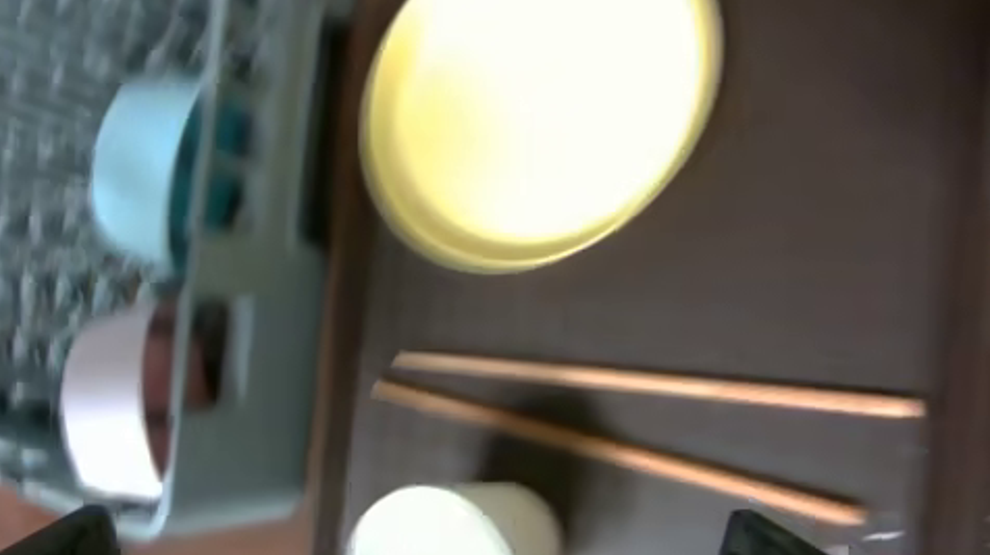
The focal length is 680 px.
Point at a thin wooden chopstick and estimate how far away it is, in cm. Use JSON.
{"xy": [828, 510], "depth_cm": 27.4}
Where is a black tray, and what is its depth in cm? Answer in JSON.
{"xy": [764, 281], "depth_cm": 29.5}
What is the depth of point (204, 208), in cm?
35.3
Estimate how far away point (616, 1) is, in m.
0.335
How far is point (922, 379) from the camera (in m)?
0.262
